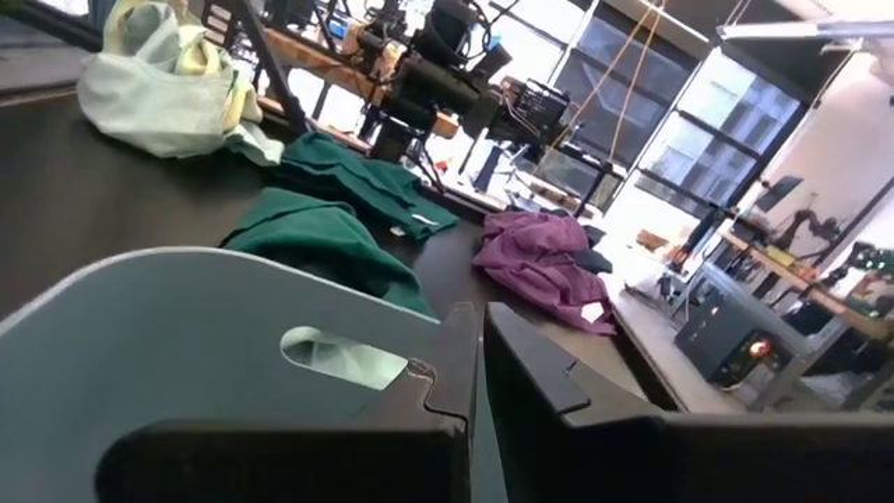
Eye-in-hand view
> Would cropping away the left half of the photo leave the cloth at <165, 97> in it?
no
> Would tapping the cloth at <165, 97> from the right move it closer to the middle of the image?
no
